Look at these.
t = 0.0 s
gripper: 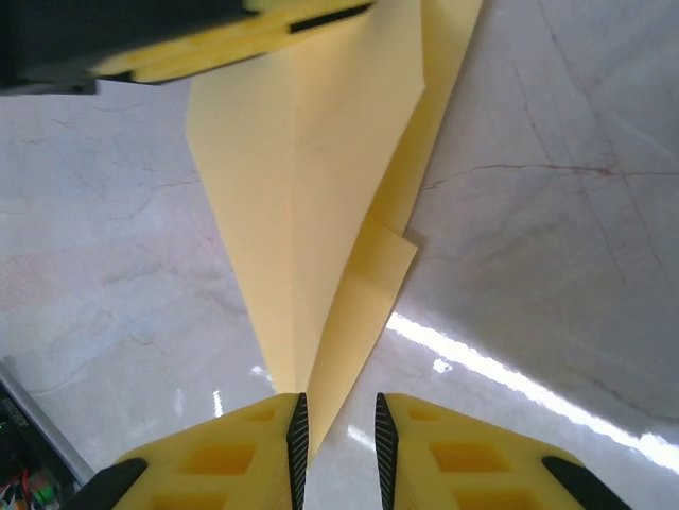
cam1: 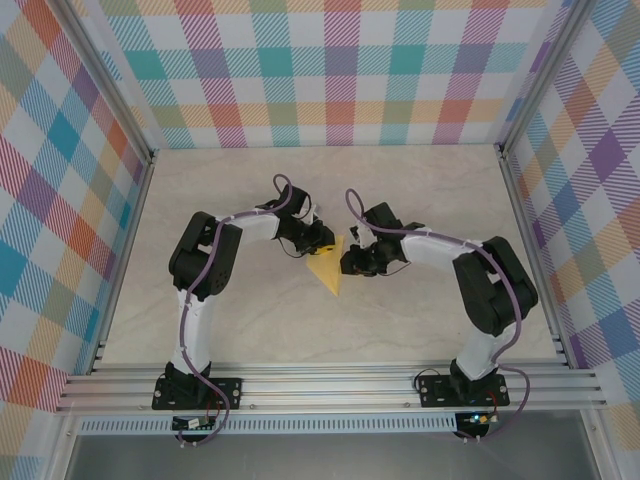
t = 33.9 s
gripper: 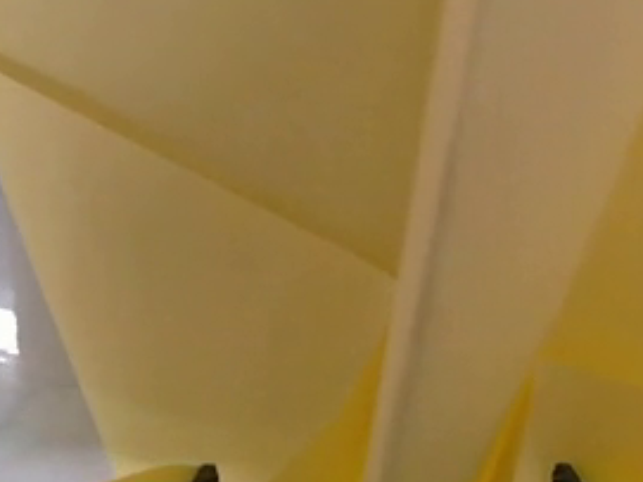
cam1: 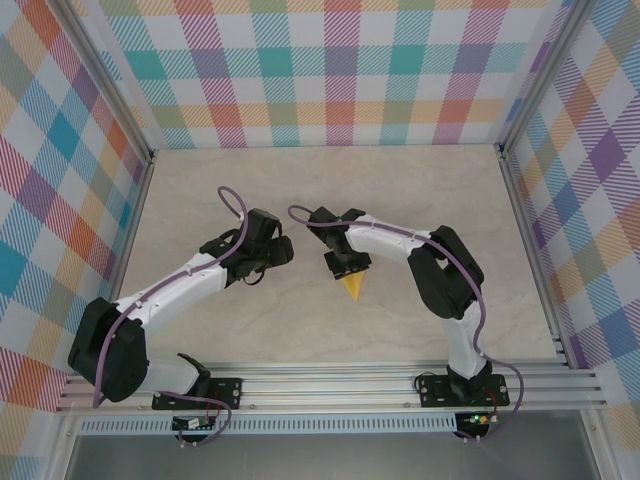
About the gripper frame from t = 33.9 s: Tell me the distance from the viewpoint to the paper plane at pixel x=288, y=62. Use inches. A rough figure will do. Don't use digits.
four inches
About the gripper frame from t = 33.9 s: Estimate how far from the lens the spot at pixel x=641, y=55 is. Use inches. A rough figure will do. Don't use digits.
four inches
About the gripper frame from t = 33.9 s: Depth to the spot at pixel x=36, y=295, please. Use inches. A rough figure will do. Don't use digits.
four inches
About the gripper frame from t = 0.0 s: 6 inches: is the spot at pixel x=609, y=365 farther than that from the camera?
no
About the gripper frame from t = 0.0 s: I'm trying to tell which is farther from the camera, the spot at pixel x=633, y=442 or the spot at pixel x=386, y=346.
the spot at pixel x=386, y=346
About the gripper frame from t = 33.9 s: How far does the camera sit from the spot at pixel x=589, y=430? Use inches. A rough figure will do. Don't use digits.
four inches
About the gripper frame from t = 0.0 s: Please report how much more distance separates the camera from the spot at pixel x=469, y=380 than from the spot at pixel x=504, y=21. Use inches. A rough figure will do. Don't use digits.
one inch
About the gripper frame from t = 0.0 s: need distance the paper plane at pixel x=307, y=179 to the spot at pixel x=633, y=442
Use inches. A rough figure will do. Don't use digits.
four inches
